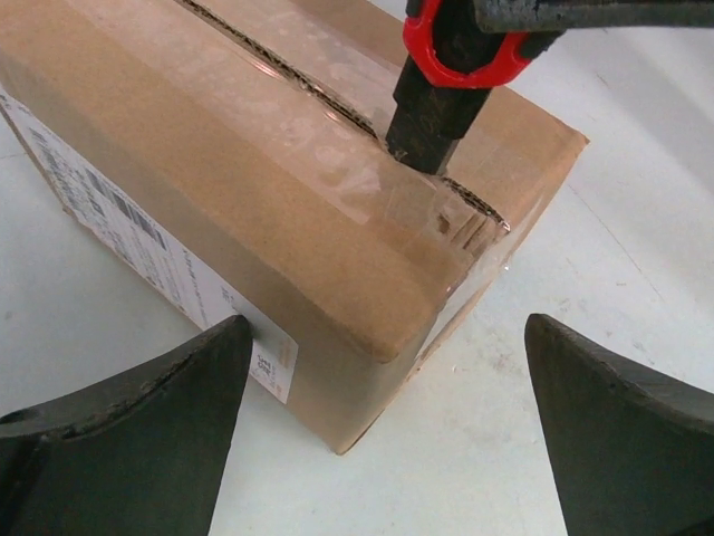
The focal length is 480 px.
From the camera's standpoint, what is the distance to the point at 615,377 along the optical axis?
0.294 ft

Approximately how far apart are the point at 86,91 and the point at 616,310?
0.256 m

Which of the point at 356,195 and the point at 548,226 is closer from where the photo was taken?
the point at 356,195

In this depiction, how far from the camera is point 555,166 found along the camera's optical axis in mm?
134

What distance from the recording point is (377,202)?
0.117m

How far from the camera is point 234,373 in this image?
13.7 centimetres

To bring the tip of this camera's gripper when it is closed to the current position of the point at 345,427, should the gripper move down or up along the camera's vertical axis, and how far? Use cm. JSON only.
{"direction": "down", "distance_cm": 3.2}

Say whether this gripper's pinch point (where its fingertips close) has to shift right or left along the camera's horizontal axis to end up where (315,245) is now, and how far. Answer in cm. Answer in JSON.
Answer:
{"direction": "left", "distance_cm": 2.0}

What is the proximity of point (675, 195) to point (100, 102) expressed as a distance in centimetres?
34.0

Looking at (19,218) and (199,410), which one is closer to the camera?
(199,410)

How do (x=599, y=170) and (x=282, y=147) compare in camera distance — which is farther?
(x=599, y=170)

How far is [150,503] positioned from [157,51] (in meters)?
0.111

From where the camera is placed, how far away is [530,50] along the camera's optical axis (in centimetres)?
9.1

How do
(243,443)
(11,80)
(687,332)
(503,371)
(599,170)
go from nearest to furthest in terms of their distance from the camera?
(11,80), (243,443), (503,371), (687,332), (599,170)

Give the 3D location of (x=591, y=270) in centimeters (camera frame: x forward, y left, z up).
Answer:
(26.7, -13.6, -0.2)

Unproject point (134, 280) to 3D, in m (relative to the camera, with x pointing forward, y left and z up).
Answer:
(0.228, 0.101, -0.006)

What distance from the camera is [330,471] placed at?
0.194 meters

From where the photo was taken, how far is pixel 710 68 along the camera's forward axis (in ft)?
1.352

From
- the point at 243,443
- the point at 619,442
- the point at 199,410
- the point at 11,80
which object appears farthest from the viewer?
the point at 243,443

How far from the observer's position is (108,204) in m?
0.163

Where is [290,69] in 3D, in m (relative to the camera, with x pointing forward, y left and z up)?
(0.136, 0.018, 0.055)

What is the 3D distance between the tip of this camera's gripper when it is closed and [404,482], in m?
0.084

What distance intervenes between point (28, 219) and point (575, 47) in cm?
41.2

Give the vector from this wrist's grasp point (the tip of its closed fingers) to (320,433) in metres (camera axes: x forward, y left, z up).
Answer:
(0.028, 0.023, -0.043)

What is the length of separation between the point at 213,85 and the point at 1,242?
0.164 meters

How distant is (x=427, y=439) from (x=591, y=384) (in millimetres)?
119

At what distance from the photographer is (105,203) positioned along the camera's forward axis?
16.5 cm
